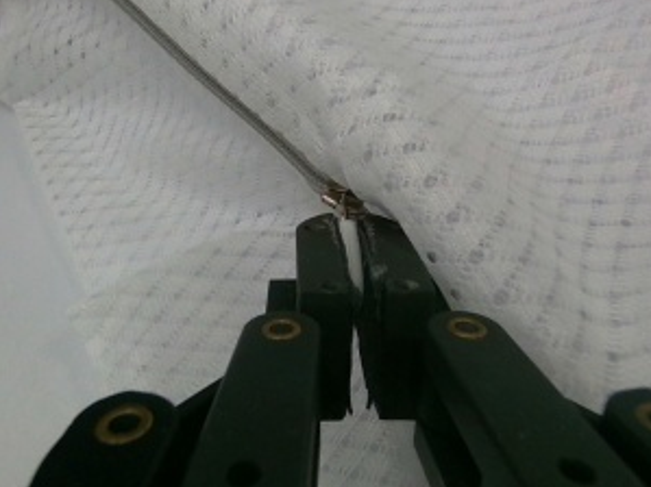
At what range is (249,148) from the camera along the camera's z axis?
12.8 centimetres

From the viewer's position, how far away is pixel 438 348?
0.067m

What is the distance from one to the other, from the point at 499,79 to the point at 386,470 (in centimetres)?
10.1

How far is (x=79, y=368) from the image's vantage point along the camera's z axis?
0.429 feet

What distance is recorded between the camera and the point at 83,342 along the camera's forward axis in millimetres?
133

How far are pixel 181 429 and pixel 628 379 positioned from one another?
75mm

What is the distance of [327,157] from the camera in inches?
3.92

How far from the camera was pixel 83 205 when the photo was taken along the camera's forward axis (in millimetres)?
151

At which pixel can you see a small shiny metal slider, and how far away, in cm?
(342, 203), 10.0 cm

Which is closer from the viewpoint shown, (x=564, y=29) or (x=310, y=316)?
(x=310, y=316)

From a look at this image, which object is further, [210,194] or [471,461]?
[210,194]

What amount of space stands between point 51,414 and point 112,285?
38mm

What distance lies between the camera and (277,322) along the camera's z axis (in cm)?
7.2

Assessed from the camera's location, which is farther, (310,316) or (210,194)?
(210,194)

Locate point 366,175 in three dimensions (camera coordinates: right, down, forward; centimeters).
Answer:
(0.8, -1.3, 9.3)

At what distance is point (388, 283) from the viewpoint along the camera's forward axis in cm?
7.5

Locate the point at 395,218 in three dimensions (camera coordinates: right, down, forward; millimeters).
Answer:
(14, -5, 94)
